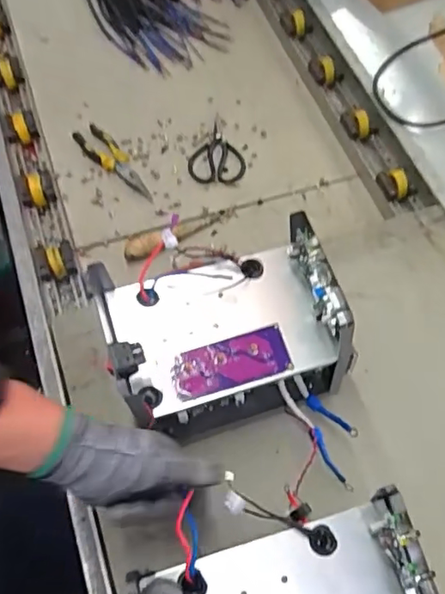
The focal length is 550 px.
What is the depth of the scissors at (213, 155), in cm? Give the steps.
Edge pixels: (220, 122), (187, 170)
Physical span parallel to the image plane: about 10.5 cm
Span in the image = sqrt((220 - 187)^2 + (170 - 122)^2) = 58 px
Distance from the camera = focal length * physical span / span in the image = 550 * 10.5 / 58 = 99.6 cm
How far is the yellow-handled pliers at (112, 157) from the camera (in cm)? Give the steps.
Edge pixels: (72, 135), (151, 194)
Physical span parallel to the image plane: about 17.0 cm
Span in the image = sqrt((151 - 72)^2 + (194 - 135)^2) = 99 px
Distance from the camera = focal length * physical span / span in the image = 550 * 17.0 / 99 = 94.4 cm
